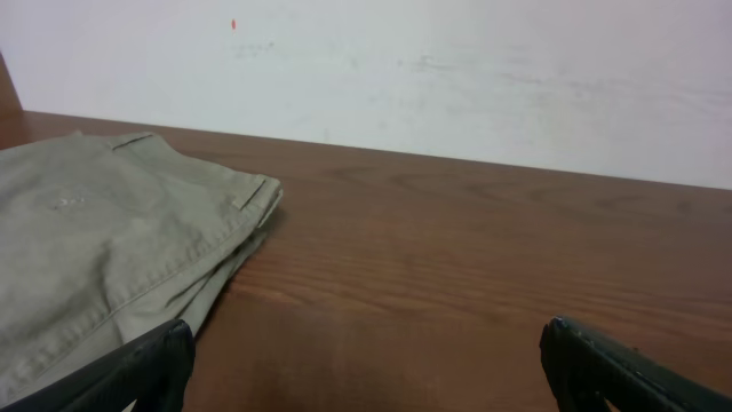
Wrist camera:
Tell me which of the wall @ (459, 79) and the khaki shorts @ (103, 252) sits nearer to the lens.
The khaki shorts, it seems.
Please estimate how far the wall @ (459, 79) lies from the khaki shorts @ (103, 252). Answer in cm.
Best guess: 49.1 centimeters.
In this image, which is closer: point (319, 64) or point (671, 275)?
That would be point (671, 275).
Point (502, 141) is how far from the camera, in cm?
60.3 centimeters or so.
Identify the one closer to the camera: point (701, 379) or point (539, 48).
Pretty sure it's point (701, 379).
